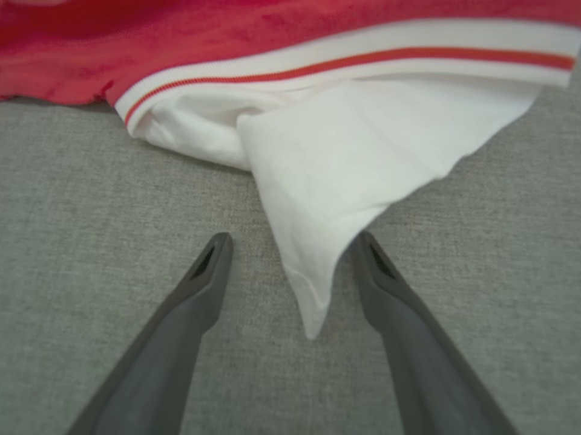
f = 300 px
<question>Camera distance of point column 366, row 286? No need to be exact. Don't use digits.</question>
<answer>nine centimetres</answer>
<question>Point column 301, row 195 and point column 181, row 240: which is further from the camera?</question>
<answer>point column 181, row 240</answer>
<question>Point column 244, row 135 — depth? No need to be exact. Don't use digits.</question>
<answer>ten centimetres</answer>
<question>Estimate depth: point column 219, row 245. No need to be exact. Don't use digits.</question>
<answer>ten centimetres</answer>
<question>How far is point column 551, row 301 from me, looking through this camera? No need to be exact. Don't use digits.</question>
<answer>ten centimetres</answer>
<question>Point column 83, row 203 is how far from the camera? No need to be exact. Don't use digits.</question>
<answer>eleven centimetres</answer>
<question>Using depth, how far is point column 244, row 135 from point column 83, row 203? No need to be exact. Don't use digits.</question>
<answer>seven centimetres</answer>
